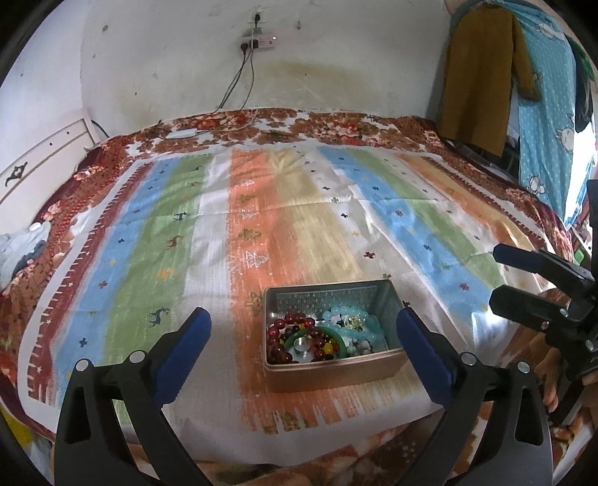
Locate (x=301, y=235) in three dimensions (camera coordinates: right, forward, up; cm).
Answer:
(-0.3, 41.3, 2.0)

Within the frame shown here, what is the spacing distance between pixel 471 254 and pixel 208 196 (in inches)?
24.05

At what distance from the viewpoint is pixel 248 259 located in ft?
1.171

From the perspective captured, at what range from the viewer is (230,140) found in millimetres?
829

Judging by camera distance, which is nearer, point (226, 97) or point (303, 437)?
point (303, 437)

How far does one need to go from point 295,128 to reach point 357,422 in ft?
3.417

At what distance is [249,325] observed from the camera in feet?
0.873

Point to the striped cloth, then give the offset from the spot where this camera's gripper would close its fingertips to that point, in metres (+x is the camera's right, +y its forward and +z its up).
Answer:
[261, 224], offset (-0.079, 0.301, 0.078)

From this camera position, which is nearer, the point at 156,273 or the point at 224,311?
the point at 224,311

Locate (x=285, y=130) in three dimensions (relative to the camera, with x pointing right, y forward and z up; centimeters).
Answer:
(-7.6, 91.5, 50.9)

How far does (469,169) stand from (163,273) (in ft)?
4.114

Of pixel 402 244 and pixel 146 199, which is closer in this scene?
pixel 402 244

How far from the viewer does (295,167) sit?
64.7 cm

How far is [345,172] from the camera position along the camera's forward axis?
638 millimetres

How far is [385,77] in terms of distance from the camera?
0.995 m

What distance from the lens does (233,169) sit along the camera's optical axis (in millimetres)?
615

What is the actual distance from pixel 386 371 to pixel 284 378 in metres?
0.107

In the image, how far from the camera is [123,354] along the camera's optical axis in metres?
0.199
